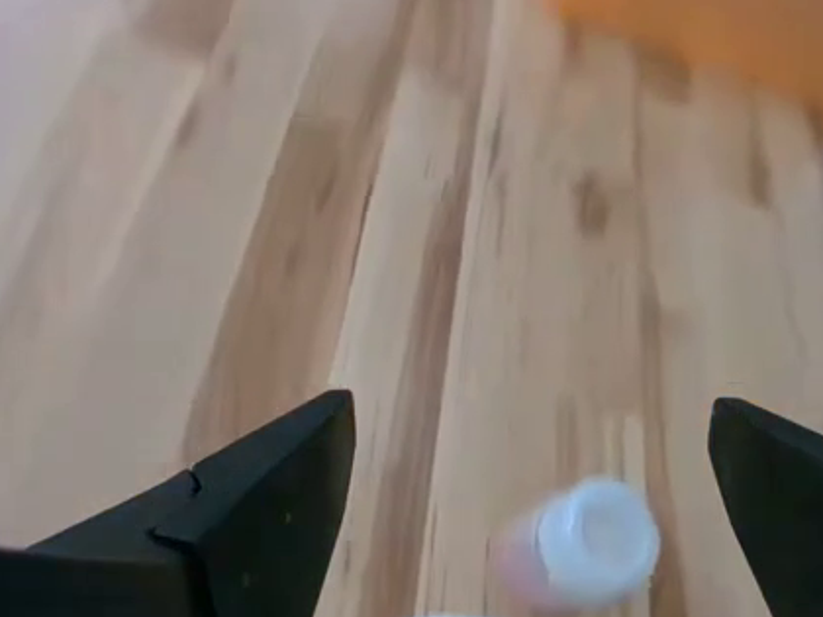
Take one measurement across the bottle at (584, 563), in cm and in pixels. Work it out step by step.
Real size ≈ 3.3 cm
Edge pixels: (552, 499), (605, 604)
Apparent size = sqrt((605 - 552)^2 + (604 - 499)^2) = 118 px
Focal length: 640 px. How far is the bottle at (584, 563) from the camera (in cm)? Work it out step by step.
Distance from the camera = focal length * real size / apparent size = 640 * 3.3 / 118 = 17.9 cm
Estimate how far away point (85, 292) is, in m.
0.229
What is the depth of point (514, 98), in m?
0.344
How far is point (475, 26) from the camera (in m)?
0.363
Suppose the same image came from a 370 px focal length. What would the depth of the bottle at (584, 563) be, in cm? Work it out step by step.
Distance from the camera = focal length * real size / apparent size = 370 * 3.3 / 118 = 10.3 cm
